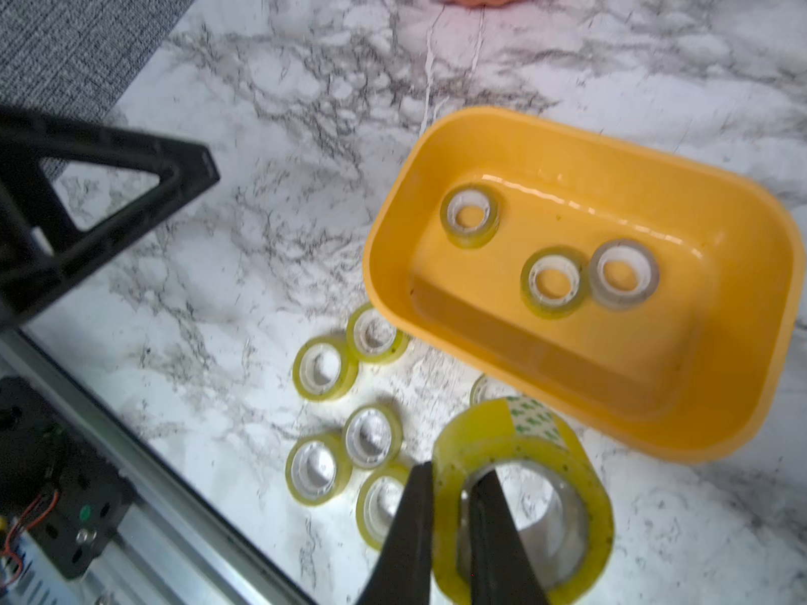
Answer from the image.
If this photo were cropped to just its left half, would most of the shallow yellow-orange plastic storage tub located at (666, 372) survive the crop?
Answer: no
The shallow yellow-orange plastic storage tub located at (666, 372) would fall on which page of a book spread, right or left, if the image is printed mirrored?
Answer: left
